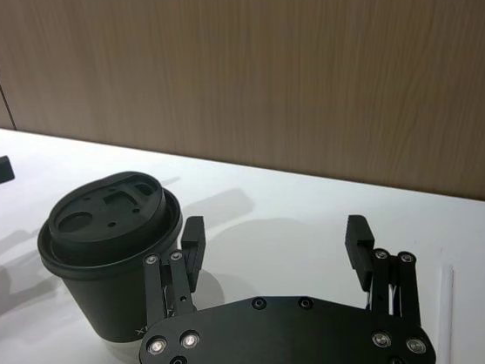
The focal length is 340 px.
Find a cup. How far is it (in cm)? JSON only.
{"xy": [105, 295], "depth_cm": 20.1}
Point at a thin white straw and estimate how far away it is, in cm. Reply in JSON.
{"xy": [444, 313], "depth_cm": 26.4}
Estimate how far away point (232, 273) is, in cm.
30.5
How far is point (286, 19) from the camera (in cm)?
36.9
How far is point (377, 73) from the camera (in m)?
0.365
